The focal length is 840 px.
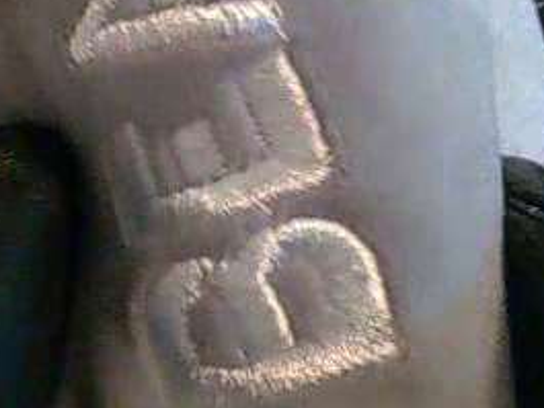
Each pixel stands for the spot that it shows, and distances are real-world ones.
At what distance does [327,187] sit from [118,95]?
0.066 ft

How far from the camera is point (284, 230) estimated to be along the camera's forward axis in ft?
0.225

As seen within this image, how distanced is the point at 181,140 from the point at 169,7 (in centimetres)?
1.2

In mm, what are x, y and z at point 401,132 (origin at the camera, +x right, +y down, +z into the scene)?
(10, -6, 68)

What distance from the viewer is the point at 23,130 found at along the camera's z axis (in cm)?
8.2

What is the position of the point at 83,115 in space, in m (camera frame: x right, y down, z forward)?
(-0.018, -0.008, 0.076)

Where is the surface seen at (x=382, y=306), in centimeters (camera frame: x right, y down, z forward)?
(0.9, 0.8, 6.8)

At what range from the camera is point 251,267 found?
7.0cm

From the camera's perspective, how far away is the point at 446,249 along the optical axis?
0.228 ft

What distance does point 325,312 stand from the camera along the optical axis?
0.069m

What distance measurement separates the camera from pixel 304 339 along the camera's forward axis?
6.9 cm

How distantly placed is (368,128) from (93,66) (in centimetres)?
2.4

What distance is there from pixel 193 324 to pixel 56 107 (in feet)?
0.080

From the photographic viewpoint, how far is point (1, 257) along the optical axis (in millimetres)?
70

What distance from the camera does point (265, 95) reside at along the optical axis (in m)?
0.067

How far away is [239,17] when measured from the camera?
65mm
